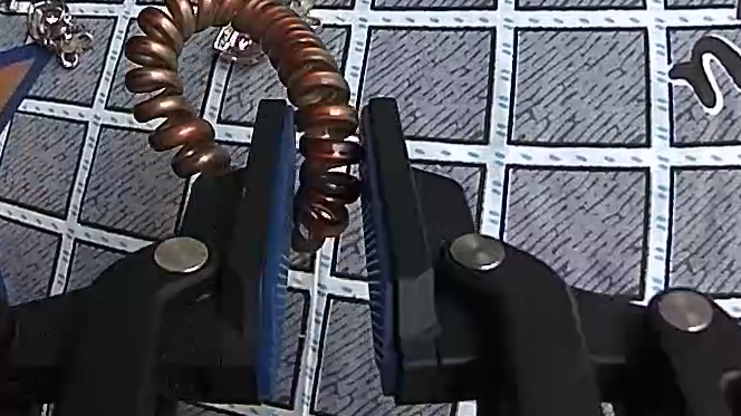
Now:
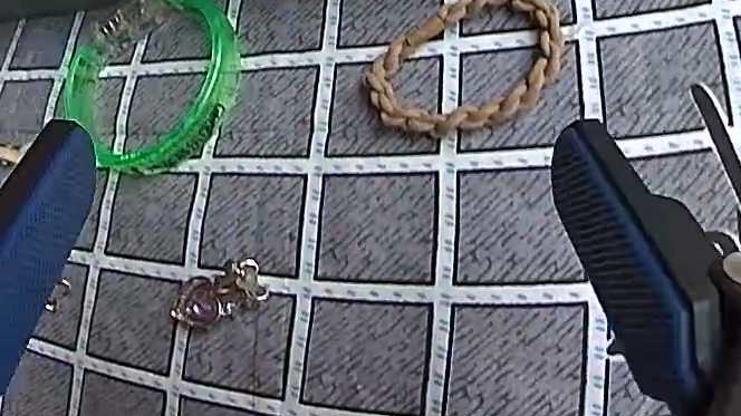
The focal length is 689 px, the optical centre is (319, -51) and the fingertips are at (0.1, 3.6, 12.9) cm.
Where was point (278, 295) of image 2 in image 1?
[331, 27]
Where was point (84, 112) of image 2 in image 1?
out of view
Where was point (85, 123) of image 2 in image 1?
out of view
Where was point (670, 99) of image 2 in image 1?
out of view
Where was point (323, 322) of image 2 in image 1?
[379, 50]
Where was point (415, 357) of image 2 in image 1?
[478, 81]
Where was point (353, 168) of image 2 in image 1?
out of view
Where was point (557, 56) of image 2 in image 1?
out of view
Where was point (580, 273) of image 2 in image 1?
[639, 0]
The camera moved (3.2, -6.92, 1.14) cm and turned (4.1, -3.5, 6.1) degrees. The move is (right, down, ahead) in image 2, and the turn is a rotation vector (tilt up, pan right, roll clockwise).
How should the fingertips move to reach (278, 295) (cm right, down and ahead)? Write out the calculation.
Match in image 1: (331, 27)
Lens distortion: too large to triangulate
Depth by eye: about 19.1 cm
Right of the camera: about -1.3 cm
Down from the camera: about 10.6 cm
Offset = (right, down, depth) - fingertips = (-1.3, 10.6, 19.1) - (0.1, 3.6, 12.9) = (-1.4, 7.0, 6.2) cm
Between the fingers? no
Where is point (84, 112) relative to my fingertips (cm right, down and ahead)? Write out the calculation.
Match in image 1: out of view, so can't triangulate
Depth by eye: about 25.5 cm
Right of the camera: about -9.3 cm
Down from the camera: about 6.4 cm
Offset = (right, down, depth) - fingertips = (-9.3, 6.4, 25.5) - (0.1, 3.6, 12.9) = (-9.4, 2.8, 12.6) cm
Between the fingers? no
